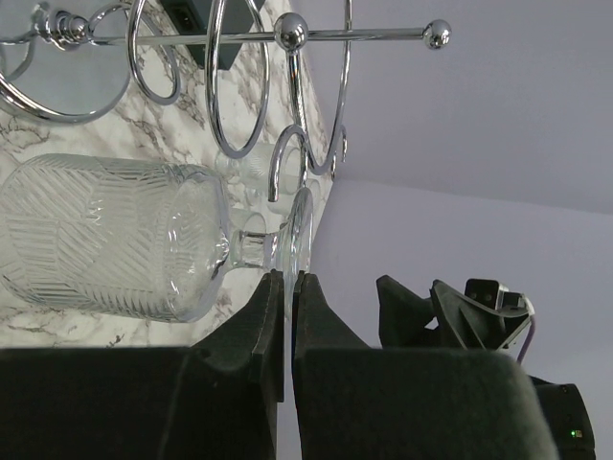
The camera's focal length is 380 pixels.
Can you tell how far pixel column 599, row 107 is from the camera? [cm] 68.4 cm from the camera.
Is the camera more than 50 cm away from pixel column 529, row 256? yes
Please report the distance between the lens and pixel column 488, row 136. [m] Approximately 0.823 m.
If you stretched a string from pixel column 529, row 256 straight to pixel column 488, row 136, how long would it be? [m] Somewhere around 0.319 m.
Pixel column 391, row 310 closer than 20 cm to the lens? no
